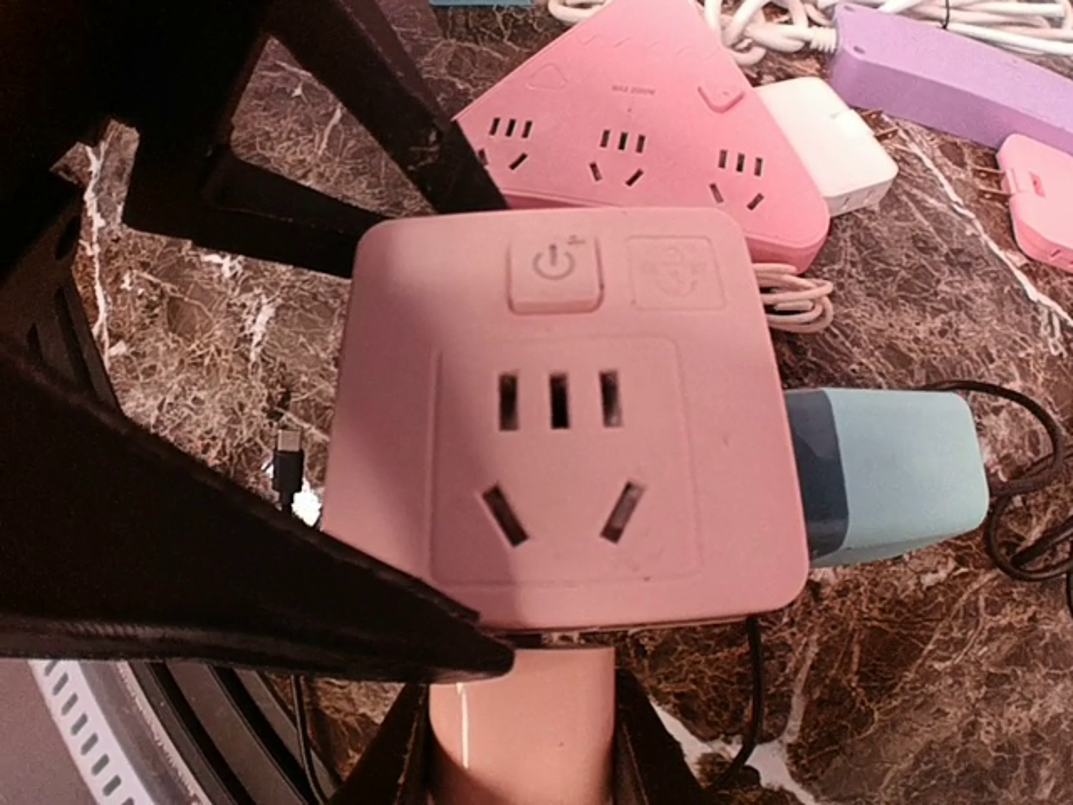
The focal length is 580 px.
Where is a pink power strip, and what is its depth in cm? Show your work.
Pixel: (560, 431)
Edge pixels: (332, 429), (786, 410)
Apparent size = sqrt((786 - 332)^2 + (429 - 410)^2) = 454 px
Real size: about 5.7 cm
Depth = focal length * real size / apparent size = 580 * 5.7 / 454 = 7.3 cm
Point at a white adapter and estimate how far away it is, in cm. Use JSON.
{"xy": [850, 168], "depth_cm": 18.8}
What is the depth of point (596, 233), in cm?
7.9
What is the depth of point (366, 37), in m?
0.066
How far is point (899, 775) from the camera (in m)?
0.134
